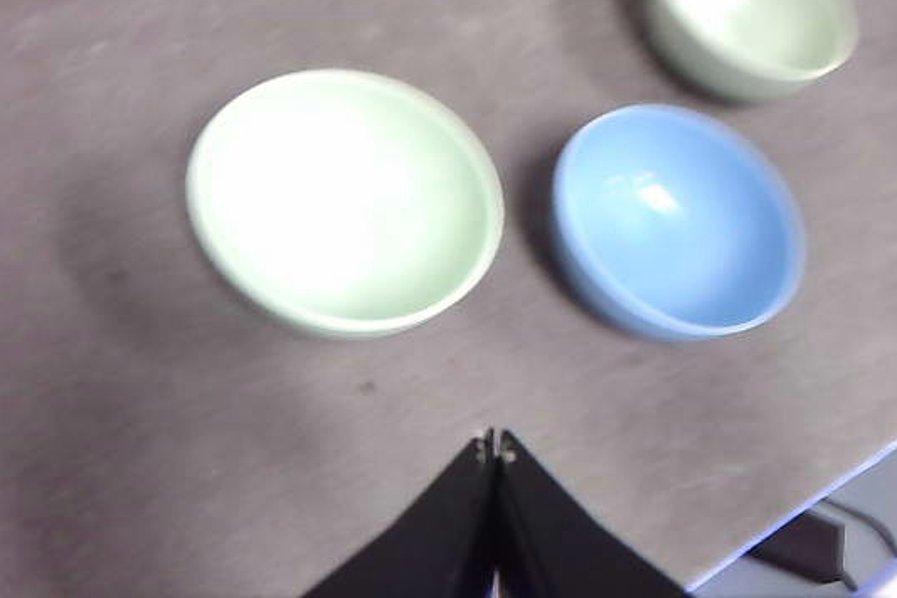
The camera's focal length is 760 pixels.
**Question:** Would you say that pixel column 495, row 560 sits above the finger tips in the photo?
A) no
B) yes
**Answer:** A

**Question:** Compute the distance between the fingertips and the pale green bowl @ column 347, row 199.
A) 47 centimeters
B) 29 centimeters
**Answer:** B

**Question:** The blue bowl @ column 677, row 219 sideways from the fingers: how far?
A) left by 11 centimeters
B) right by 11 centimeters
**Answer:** B

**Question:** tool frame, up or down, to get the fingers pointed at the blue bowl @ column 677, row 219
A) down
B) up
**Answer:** A

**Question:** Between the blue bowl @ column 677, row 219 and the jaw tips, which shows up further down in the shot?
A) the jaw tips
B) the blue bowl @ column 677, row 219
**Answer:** A

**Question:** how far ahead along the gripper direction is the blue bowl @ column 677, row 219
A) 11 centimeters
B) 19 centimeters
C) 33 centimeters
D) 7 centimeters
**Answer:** C

